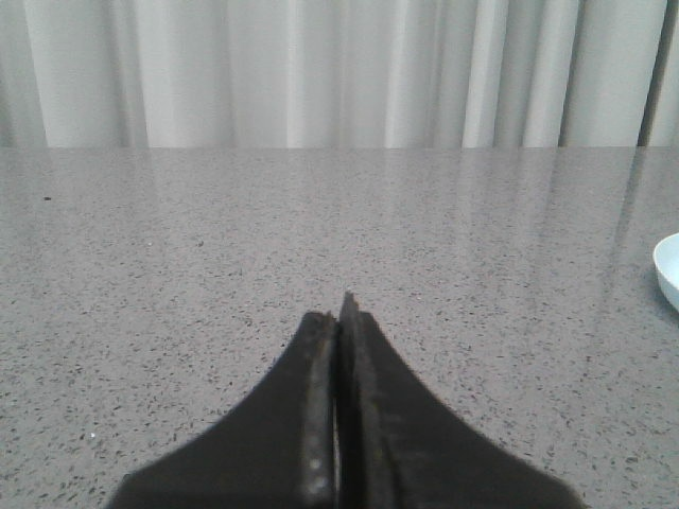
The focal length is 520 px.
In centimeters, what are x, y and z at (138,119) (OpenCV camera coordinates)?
(-26.5, -14.7, 68.7)

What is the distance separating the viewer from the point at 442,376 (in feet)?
0.821

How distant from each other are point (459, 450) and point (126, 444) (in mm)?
181

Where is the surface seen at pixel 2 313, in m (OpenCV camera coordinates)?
(-0.192, 0.047, 0.299)

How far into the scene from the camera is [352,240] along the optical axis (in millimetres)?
404

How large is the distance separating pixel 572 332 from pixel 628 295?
0.219 ft

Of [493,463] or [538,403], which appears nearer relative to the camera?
[493,463]

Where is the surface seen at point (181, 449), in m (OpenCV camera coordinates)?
(-0.020, 0.027, 0.065)

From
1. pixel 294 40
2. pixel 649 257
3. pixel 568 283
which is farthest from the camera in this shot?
pixel 294 40

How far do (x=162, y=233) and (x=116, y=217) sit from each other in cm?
6.0

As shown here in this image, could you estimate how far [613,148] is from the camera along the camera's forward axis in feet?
2.311

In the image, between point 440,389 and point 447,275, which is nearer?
point 440,389

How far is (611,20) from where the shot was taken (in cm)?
67.4

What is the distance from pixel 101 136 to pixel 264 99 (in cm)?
21.9

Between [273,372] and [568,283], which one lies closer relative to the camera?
[273,372]

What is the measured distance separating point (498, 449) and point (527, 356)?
214 millimetres

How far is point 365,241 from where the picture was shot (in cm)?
40.2

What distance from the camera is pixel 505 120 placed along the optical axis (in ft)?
2.357

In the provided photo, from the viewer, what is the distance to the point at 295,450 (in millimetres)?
65

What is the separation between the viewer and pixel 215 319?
295 mm

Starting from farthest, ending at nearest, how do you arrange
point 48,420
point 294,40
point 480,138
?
point 480,138
point 294,40
point 48,420

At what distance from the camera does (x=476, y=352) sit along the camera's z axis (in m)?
0.269

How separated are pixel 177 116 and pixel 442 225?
399 mm
